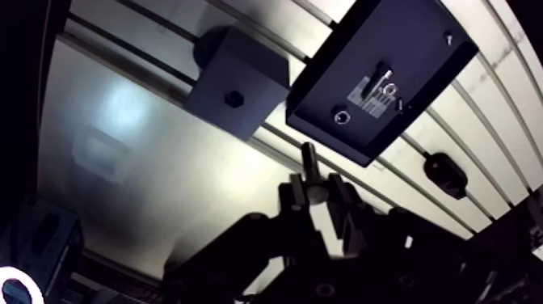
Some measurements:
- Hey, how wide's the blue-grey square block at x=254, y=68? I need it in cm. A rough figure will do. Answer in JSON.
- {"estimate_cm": 7}
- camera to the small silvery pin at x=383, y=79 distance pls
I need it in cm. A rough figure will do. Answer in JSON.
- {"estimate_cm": 31}
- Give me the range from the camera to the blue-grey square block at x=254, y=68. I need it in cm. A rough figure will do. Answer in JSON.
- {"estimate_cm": 27}
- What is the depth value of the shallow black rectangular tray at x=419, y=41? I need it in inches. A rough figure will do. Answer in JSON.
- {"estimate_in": 11}
